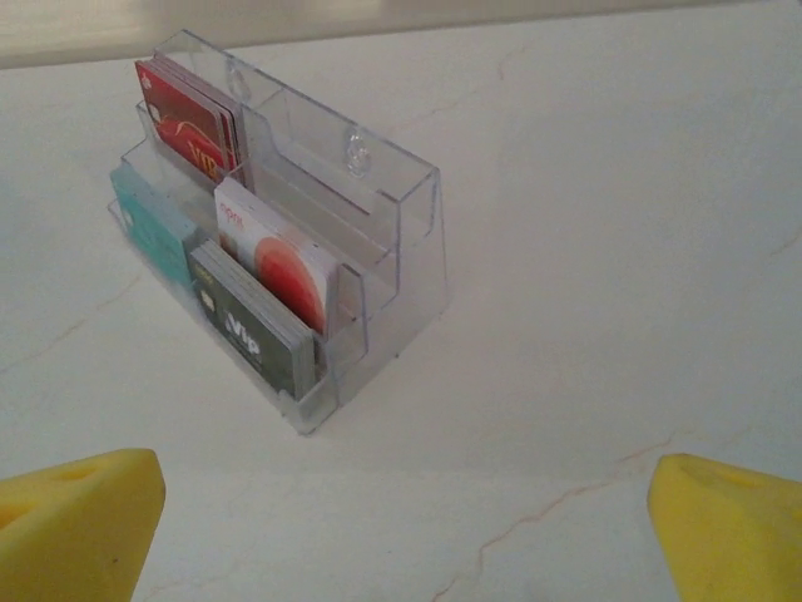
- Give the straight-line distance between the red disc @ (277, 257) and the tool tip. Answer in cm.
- 14.6 cm
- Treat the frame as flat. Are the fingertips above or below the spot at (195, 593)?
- above
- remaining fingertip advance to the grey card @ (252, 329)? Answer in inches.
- 4.9 in
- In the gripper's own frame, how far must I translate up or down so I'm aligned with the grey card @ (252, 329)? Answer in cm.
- 4.0 cm down
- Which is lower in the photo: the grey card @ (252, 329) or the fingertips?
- the fingertips
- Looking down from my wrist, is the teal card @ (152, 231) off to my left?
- yes
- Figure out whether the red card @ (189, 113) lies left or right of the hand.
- left
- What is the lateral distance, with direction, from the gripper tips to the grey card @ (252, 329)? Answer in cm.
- 6.9 cm to the left
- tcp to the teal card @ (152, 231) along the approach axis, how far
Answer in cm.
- 19.0 cm
